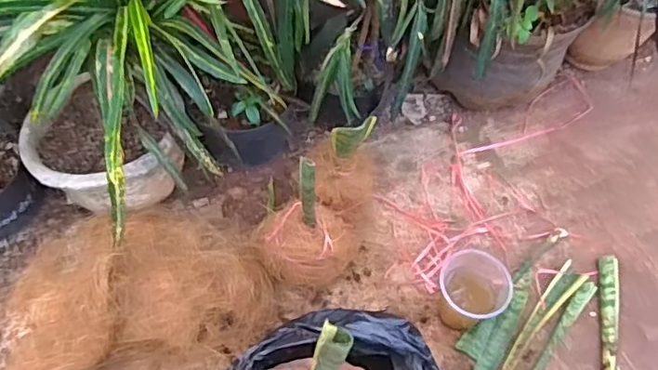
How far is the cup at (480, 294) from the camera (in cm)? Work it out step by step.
Opposite edges: (468, 248), (468, 328)
Actual span ≈ 11.0 cm
Span in the image = 328 - 248 = 80 px
Focal length ≈ 560 px
Depth = focal length · actual span / span in the image = 560 · 11.0 / 80 = 77.0 cm
